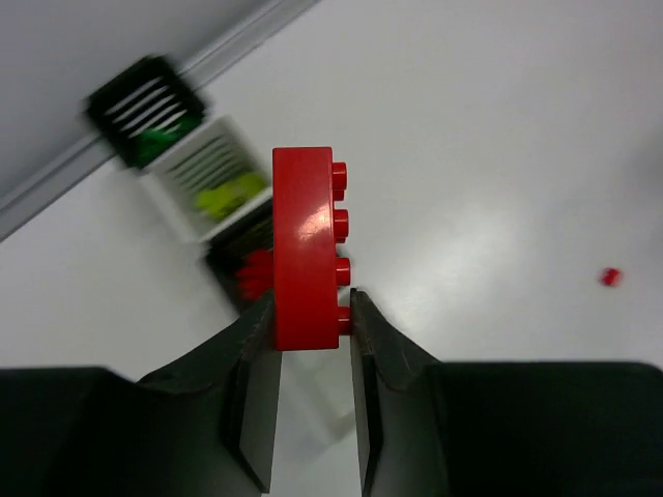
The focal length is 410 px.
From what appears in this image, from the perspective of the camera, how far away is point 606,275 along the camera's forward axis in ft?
1.220

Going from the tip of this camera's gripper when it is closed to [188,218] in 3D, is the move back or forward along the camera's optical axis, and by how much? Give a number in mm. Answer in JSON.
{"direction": "forward", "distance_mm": 164}

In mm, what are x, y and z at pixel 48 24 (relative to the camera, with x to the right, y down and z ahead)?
(-257, -201, 360)

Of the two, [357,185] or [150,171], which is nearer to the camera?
[150,171]

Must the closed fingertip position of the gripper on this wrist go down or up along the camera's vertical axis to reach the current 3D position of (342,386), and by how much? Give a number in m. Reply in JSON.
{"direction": "down", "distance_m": 0.104}

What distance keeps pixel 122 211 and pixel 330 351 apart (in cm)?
25.8

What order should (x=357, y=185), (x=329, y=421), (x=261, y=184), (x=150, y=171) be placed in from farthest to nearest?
(x=357, y=185)
(x=261, y=184)
(x=329, y=421)
(x=150, y=171)

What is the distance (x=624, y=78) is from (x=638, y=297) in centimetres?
23.4

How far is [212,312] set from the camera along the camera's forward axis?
38.6 centimetres

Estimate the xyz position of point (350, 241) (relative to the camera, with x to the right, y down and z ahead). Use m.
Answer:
(0.015, -0.007, 0.396)

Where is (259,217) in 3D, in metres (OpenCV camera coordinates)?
(-0.057, -0.023, 0.304)

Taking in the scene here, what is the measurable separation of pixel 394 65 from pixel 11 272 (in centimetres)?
45.4

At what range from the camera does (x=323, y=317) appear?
130 millimetres

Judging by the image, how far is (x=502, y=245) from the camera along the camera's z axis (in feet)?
1.269

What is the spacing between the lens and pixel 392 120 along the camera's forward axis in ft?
1.402

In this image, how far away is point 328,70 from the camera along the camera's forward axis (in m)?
0.447

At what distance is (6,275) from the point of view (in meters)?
0.406

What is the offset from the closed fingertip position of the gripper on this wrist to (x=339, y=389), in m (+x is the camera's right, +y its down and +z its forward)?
(0.010, 0.107, 0.212)

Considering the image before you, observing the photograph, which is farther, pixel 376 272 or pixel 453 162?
pixel 453 162

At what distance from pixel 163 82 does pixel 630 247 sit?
1.498ft

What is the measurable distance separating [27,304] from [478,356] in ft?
1.432

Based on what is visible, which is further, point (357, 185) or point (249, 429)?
point (357, 185)

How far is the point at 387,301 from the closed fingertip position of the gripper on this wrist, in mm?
239

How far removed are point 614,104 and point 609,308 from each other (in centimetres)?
21.5

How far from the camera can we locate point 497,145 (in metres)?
0.414

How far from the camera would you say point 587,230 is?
0.386 metres

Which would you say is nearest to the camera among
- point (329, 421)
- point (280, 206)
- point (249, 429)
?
point (249, 429)
